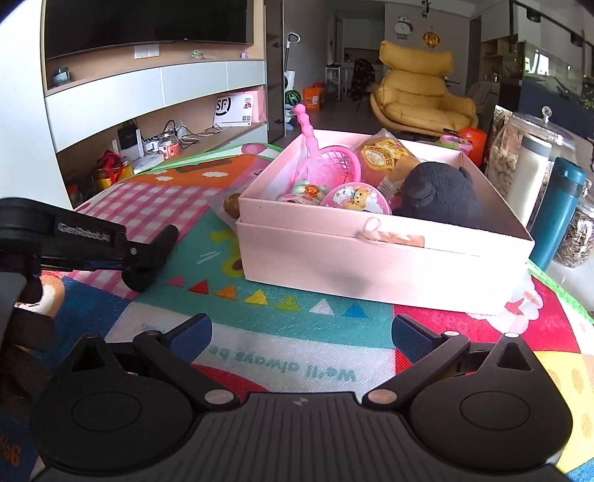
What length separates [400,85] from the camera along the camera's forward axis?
183.4 centimetres

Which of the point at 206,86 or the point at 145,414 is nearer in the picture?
the point at 145,414

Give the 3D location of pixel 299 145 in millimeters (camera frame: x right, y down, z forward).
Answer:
(-2, -112, 282)

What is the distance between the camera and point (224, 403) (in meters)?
0.05

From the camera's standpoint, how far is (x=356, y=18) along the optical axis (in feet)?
13.74

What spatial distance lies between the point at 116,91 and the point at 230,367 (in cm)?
111.8

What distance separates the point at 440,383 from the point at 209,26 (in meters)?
1.91

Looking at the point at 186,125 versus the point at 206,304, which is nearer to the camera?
the point at 206,304

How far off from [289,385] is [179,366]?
0.09 meters

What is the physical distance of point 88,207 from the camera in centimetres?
31.3

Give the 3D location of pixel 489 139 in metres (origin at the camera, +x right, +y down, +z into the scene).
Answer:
(0.642, -0.378, 0.728)

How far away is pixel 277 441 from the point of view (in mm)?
42

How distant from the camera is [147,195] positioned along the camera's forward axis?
1.102 ft

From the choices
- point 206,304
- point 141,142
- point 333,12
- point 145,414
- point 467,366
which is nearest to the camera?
point 145,414

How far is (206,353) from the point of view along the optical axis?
15.6 centimetres

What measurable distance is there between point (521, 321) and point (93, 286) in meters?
0.36

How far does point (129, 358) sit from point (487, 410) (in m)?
0.10

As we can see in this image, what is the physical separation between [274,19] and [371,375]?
2.56m

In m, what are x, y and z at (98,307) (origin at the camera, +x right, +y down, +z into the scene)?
(-0.165, 0.047, 0.178)

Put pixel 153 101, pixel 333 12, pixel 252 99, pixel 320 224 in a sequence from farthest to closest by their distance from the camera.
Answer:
pixel 333 12 > pixel 252 99 > pixel 153 101 > pixel 320 224

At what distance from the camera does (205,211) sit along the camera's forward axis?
11.67 inches

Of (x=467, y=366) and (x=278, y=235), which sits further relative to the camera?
(x=278, y=235)

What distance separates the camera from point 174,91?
1.06 meters
